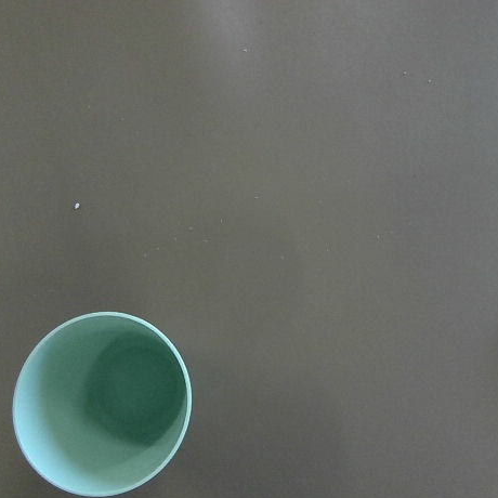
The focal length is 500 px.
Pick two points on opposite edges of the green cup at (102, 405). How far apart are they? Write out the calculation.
Physical size ≈ 7.7 cm
Edges: (102, 312), (102, 495)
Size in the image = 495 − 312 = 183 px
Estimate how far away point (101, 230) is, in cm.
31.0
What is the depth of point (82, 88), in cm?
32.4
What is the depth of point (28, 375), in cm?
21.9
